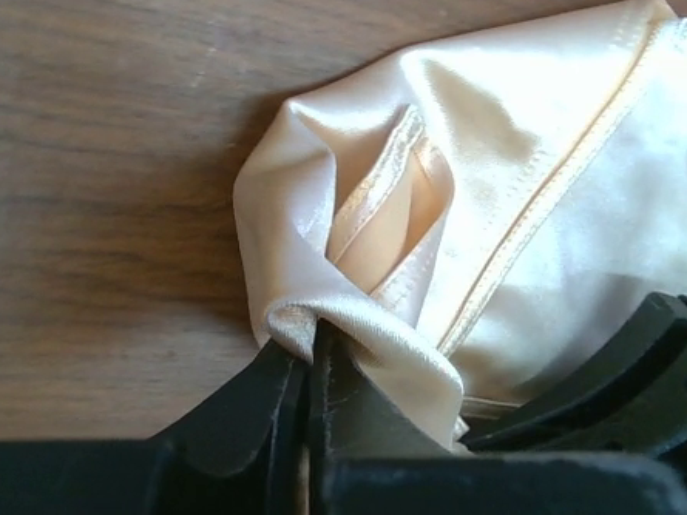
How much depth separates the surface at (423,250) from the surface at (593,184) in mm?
31
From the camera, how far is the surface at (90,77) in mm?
147
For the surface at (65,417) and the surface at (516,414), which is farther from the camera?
surface at (516,414)
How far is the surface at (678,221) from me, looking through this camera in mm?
241
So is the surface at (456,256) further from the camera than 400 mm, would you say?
no
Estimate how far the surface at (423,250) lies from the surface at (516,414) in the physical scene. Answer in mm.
73
